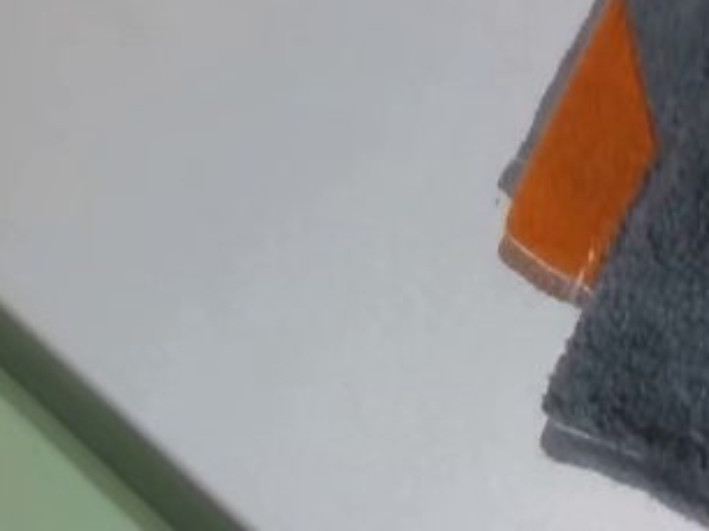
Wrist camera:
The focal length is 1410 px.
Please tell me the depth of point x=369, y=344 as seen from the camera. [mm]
279
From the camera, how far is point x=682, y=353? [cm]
22.5
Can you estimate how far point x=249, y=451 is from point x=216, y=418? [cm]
1.0
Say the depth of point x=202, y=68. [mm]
295
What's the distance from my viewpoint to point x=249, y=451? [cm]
29.8
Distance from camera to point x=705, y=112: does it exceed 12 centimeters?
Yes.
